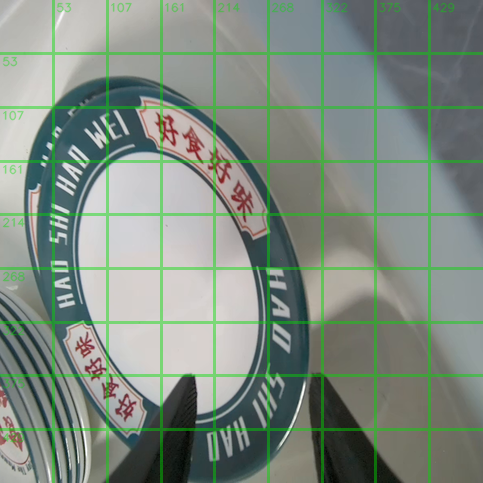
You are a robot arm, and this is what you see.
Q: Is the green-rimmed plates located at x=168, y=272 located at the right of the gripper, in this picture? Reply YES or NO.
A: NO
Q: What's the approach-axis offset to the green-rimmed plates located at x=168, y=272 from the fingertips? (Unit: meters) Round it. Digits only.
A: 0.06
